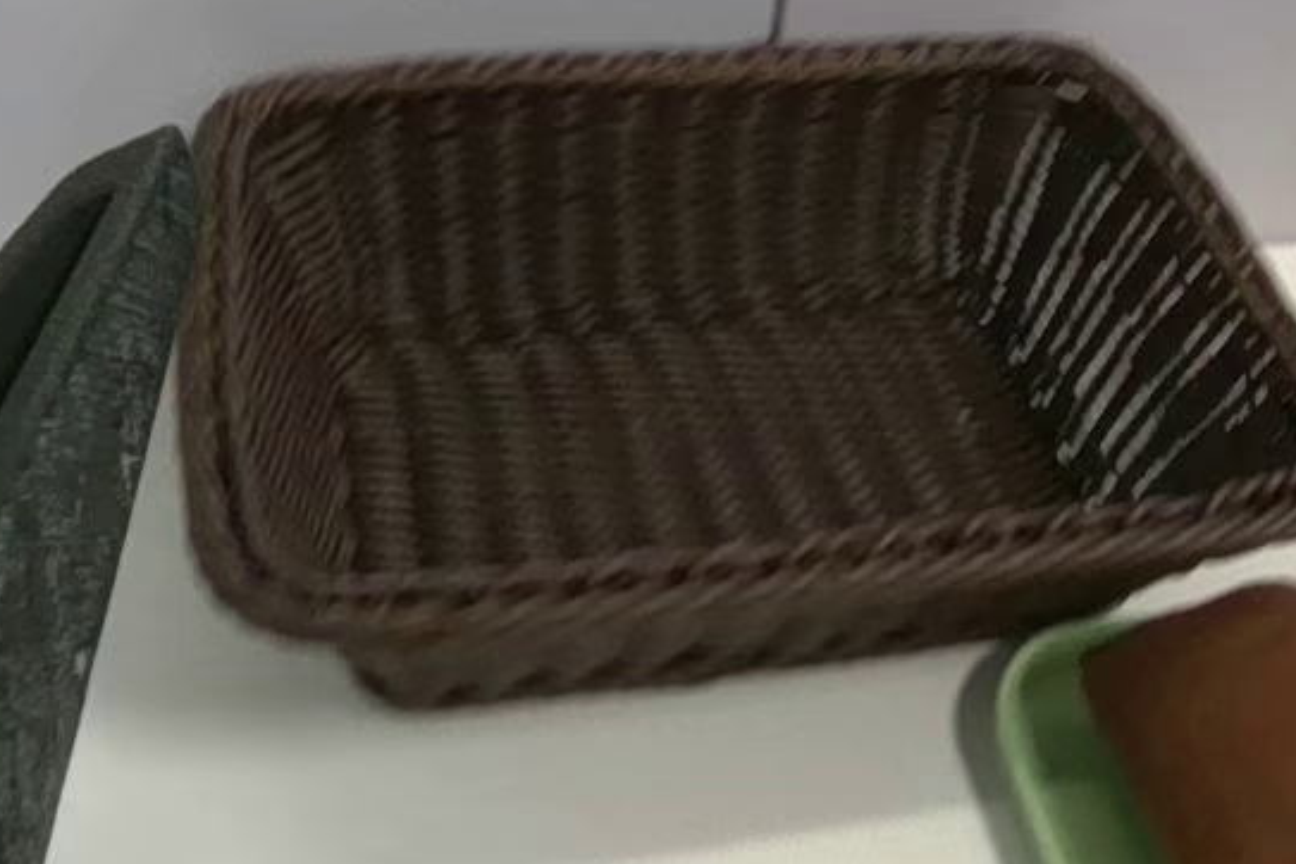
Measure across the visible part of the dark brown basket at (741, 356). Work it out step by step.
Real span ≈ 18.7 cm
Edges: (730, 50), (790, 663)
Span in pixels = √((790 - 730)² + (663 - 50)²) = 616 px
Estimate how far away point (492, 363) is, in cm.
51.6
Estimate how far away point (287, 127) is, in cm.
46.1
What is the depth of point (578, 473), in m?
0.483
